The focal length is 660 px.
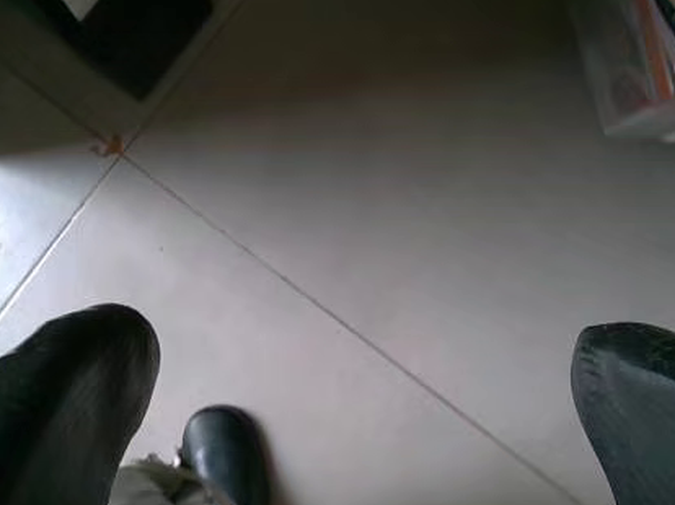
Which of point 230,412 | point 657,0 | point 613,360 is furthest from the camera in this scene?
point 230,412

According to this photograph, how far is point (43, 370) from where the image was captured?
7.0 cm

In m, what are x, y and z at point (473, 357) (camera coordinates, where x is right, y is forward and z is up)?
(0.128, 0.626, -0.101)

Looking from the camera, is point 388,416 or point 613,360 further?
point 388,416

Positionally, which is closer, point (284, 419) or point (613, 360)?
point (613, 360)

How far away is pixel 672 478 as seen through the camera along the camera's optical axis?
0.08m

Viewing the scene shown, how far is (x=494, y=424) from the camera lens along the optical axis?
2.036ft

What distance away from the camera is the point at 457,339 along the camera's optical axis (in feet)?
2.06

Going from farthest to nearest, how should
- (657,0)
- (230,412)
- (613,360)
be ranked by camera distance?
1. (230,412)
2. (657,0)
3. (613,360)

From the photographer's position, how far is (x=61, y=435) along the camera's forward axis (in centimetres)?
6.6

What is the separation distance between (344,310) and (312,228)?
84mm

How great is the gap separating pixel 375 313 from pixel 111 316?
0.54 m

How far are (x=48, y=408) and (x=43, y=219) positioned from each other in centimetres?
60.8

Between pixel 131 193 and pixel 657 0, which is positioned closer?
pixel 657 0

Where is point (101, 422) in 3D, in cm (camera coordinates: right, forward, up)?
(-2.9, 7.9, -2.1)

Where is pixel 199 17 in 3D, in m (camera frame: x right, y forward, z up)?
(-0.132, 0.634, 0.222)

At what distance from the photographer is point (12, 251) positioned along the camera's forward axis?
2.011 feet

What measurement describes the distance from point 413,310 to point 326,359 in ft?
0.31

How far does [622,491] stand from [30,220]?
0.63 metres

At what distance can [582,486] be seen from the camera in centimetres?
61.8

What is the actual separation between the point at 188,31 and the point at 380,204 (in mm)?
245

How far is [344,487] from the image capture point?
1.999ft

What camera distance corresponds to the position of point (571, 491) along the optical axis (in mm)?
617
